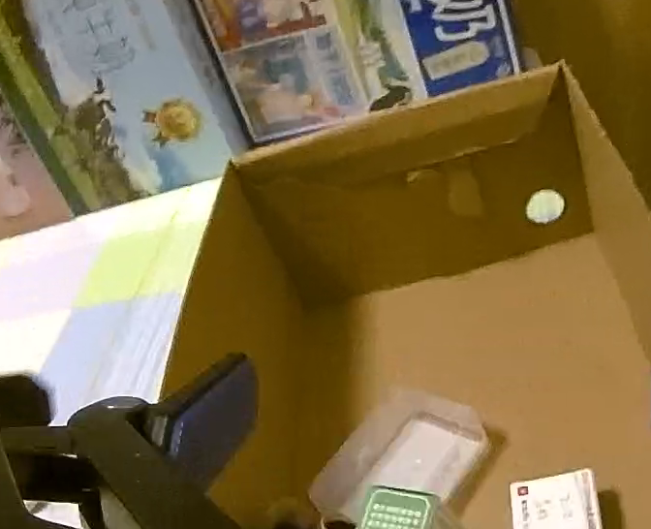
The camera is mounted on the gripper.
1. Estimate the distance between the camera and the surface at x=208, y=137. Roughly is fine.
About 67 centimeters
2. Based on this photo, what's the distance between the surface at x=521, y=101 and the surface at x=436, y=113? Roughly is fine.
About 5 centimeters
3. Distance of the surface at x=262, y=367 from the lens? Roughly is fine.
About 40 centimeters
